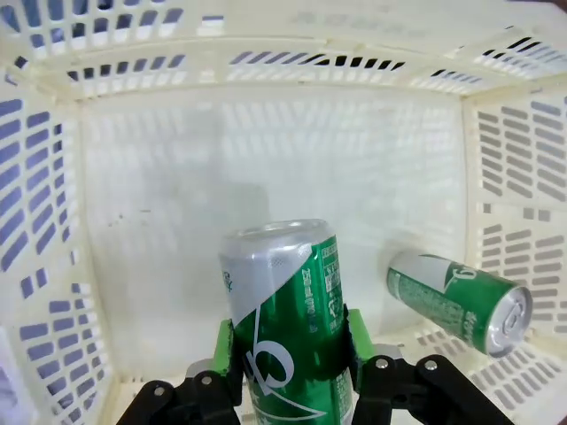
### How far does the cream Shopping basket at (267, 159) sit from the spot at (234, 207)?
4.5 centimeters

### What distance separates the upright green can at (285, 302) from the spot at (520, 350)?
25.1 centimeters

### i need the depth for the spot at (234, 207)
24.5 centimeters

### From the camera, how far is the cream Shopping basket at (267, 159)?
24.7 centimeters

### Could you estimate how far the upright green can at (285, 302) is from the camera?
10.6 centimeters

### Need the farther of the spot at (520, 350) and the spot at (448, 119) from the camera.
the spot at (448, 119)

### In this picture, how far from the camera is the spot at (200, 135)?
23.3 centimeters

